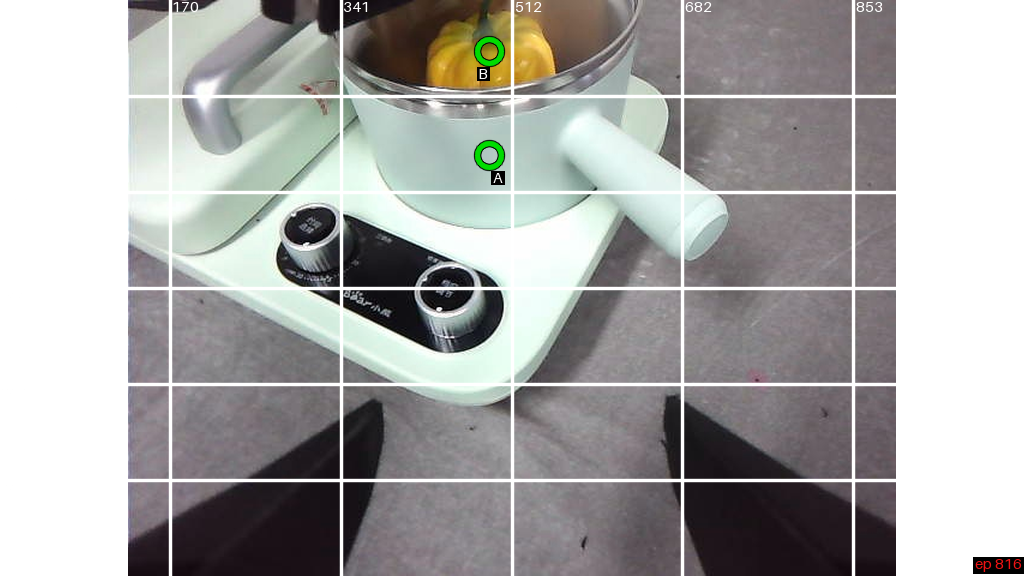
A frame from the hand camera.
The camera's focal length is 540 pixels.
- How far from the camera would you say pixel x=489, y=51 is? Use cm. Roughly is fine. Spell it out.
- Thirty-one centimetres.
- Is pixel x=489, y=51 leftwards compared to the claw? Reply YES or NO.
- YES.
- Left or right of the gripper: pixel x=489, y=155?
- Left.
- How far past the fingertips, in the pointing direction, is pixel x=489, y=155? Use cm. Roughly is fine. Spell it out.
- Sixteen centimetres.
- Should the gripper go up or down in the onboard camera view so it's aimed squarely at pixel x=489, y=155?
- Up.
